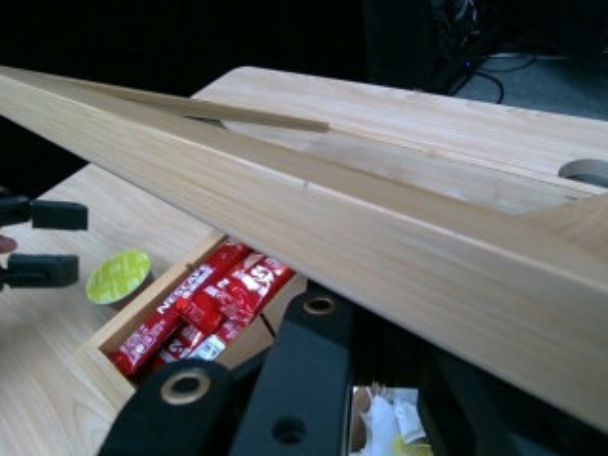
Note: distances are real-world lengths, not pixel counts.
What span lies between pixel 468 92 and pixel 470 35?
24.0cm

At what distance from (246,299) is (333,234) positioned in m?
0.168

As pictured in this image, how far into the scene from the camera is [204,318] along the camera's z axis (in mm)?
230

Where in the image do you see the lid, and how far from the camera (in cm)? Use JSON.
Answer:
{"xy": [407, 236], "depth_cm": 5.9}

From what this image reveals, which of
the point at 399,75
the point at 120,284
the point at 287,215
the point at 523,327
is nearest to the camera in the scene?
the point at 523,327

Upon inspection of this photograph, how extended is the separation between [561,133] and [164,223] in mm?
401

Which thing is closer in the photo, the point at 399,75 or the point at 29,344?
the point at 29,344

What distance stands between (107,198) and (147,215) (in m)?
0.082

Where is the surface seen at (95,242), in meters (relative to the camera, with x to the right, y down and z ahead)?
(-0.215, 0.015, 0.445)

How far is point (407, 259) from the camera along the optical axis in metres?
0.059

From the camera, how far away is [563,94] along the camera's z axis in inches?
56.85

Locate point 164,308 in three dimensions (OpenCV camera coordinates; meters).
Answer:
(-0.081, 0.047, 0.247)

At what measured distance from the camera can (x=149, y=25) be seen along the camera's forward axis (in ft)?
3.159

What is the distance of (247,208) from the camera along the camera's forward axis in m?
0.078

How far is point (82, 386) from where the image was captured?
318mm

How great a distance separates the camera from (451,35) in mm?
1551

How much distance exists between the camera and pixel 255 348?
0.752 feet

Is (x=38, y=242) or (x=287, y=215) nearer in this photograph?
(x=287, y=215)
